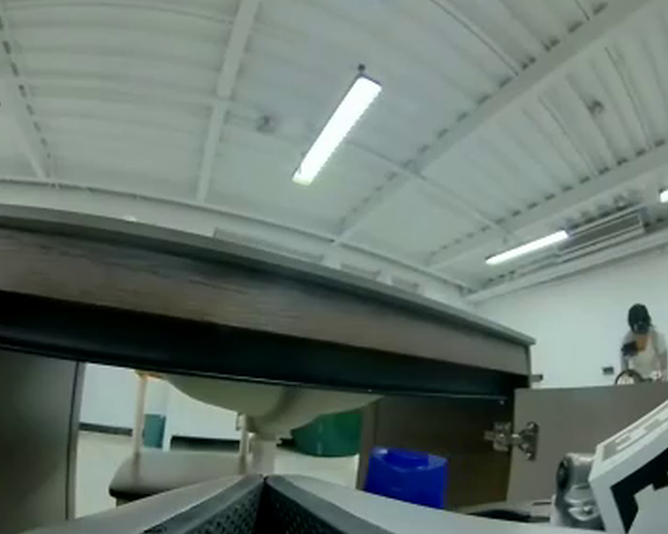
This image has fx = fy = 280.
What's the front-to-back distance from point (77, 103) to point (470, 195), relative to the camera? Roughly is fine. Write numbers in words.
=> one hundred fifty-one centimetres
Say the depth of point (493, 433). Roughly is fine. Write numbers in words.
=> forty-five centimetres
which is nearer, point (418, 405) or point (350, 227)
=> point (418, 405)
